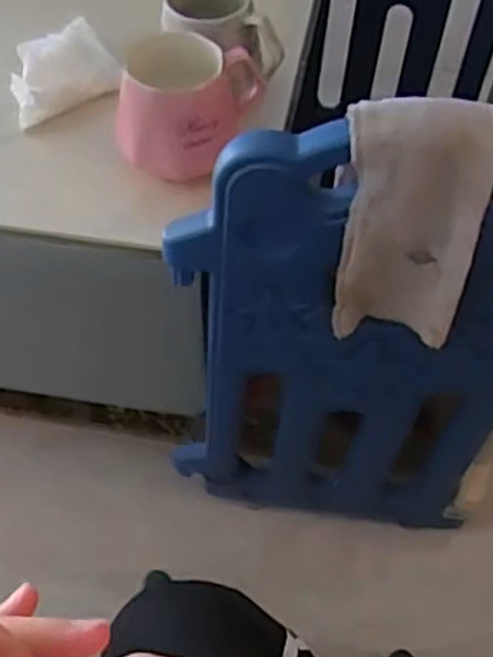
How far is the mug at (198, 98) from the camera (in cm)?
64.8
